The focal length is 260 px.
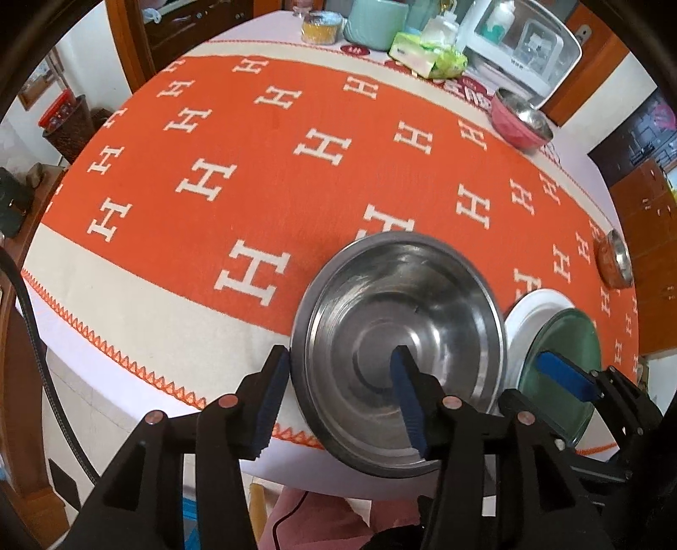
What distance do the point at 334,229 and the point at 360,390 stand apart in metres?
0.125

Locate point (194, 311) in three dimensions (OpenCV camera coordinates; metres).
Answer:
(-0.104, 0.019, 0.171)

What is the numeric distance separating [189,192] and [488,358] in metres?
0.275

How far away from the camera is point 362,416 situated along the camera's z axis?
0.154m

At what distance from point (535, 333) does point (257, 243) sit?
10.24 inches

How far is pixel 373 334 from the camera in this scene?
177mm

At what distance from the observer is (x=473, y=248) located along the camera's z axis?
0.228 m

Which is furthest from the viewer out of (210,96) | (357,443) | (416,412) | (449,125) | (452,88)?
(452,88)

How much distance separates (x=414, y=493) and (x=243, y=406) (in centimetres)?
17.9

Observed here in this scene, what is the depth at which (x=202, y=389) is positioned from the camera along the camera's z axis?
15.7 cm

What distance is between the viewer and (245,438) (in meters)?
0.065

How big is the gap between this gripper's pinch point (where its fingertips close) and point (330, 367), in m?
0.036

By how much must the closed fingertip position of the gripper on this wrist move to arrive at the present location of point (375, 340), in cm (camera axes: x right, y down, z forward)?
(2.7, 0.3, 4.6)

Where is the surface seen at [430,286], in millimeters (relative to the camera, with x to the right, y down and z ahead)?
(64, 0, 172)

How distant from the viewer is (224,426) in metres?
0.064

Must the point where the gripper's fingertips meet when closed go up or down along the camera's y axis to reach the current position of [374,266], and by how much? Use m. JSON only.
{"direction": "up", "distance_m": 0.047}

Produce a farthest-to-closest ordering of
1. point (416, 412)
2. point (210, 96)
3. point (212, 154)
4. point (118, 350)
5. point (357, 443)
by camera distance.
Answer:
point (210, 96), point (212, 154), point (118, 350), point (357, 443), point (416, 412)

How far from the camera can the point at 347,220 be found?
212 millimetres

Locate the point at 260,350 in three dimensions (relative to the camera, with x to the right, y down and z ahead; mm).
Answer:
(-53, 45, 172)

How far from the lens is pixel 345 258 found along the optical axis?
14.0 centimetres

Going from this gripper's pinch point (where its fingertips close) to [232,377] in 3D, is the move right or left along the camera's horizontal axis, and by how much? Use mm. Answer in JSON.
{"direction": "left", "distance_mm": 73}

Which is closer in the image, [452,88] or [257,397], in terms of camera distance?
[257,397]

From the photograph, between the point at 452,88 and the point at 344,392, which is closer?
the point at 344,392

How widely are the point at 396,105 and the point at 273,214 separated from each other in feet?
0.771

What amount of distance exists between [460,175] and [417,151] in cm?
5.6

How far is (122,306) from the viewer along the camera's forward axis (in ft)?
0.525

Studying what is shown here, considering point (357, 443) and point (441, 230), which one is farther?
point (441, 230)
